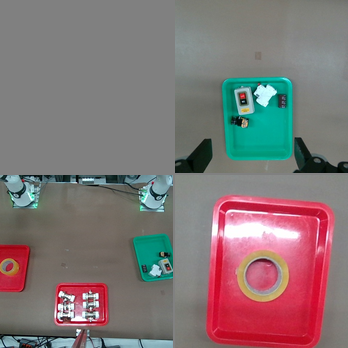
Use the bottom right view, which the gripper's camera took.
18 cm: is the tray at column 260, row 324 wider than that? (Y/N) Y.
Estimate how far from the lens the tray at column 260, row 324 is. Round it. 57 cm.
